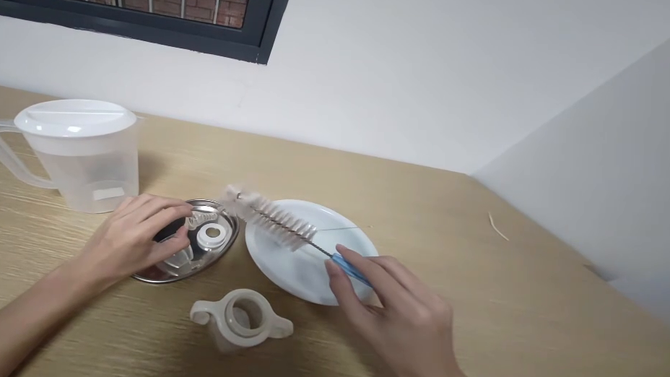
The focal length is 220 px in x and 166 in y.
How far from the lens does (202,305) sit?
0.214 metres

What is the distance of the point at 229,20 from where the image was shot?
3.122ft

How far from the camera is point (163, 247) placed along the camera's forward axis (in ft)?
0.708

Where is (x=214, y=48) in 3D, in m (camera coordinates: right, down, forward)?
(-0.304, -0.516, 0.496)

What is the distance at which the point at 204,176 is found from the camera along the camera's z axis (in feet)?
1.476

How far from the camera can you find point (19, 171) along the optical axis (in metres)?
0.169

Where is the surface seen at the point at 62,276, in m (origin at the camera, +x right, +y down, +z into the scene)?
(-0.251, 0.123, 0.154)

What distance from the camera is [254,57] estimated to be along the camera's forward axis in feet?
1.793

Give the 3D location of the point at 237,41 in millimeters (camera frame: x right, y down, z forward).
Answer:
(-236, -531, 505)

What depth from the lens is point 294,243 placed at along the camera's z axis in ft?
0.894

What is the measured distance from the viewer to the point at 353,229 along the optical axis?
43.4 centimetres

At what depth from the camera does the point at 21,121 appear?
0.128m
